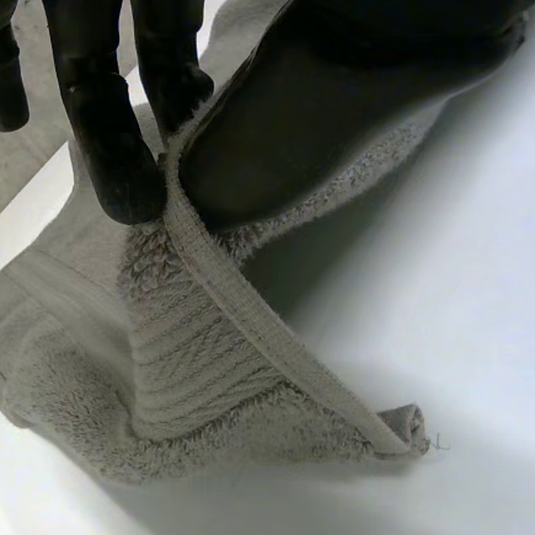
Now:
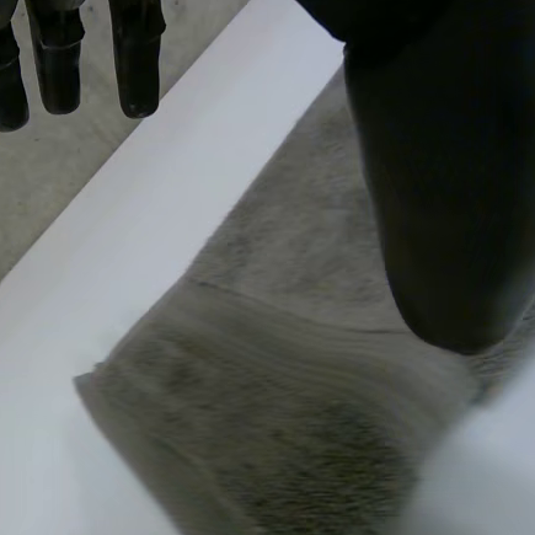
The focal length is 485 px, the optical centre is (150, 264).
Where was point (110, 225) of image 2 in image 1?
[34, 232]
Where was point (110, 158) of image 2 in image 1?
[38, 172]
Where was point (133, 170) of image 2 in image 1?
[59, 181]
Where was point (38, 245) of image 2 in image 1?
out of view
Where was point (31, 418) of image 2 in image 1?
out of view
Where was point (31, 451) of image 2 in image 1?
out of view
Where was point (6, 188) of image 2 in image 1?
out of view
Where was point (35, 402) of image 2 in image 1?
out of view
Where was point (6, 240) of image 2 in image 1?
out of view
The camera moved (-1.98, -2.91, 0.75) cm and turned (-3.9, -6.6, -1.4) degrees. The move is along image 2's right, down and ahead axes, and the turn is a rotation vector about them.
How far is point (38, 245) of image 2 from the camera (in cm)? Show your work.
In image 1: out of view, so can't triangulate
Depth by eye ≈ 62.6 cm
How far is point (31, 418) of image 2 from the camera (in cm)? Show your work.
In image 1: out of view, so can't triangulate
Depth by eye ≈ 34.8 cm
